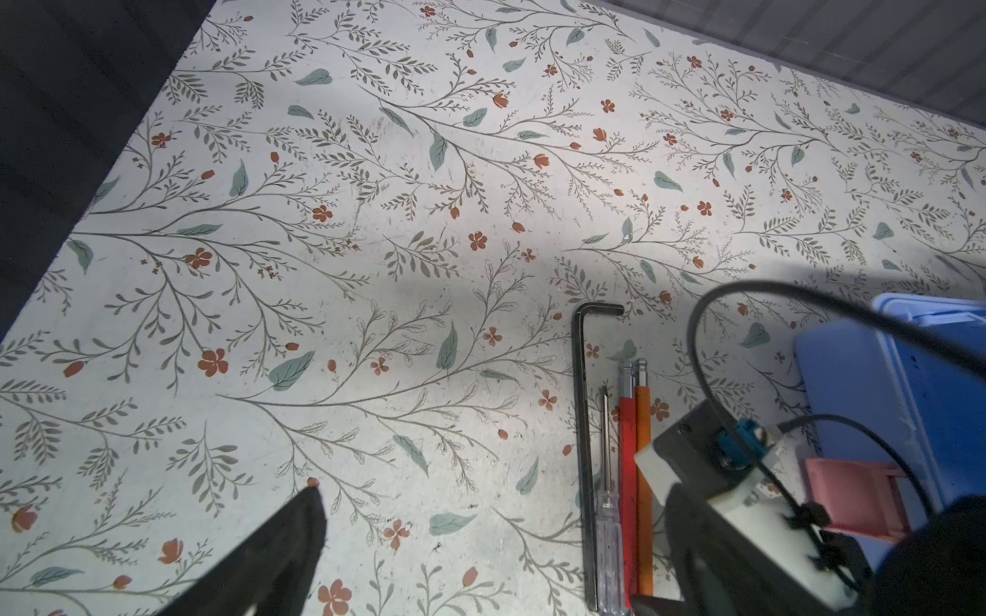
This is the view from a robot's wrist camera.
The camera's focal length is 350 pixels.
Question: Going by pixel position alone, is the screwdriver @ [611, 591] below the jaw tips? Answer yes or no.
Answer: Yes.

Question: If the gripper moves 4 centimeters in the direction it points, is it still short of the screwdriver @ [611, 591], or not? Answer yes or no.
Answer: Yes

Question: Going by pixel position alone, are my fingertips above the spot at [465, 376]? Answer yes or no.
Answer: No.

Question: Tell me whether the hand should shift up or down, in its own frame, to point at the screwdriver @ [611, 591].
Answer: Shift down.

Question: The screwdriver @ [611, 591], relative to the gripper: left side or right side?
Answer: It's right for the screwdriver @ [611, 591].

